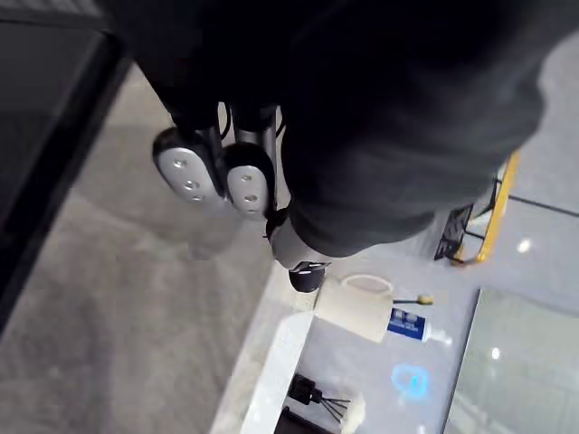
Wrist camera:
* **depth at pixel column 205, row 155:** 101 mm
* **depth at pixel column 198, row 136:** 97 mm
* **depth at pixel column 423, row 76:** 40 mm
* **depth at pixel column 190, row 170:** 105 mm
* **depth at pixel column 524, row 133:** 49 mm
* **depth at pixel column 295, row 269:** 113 mm
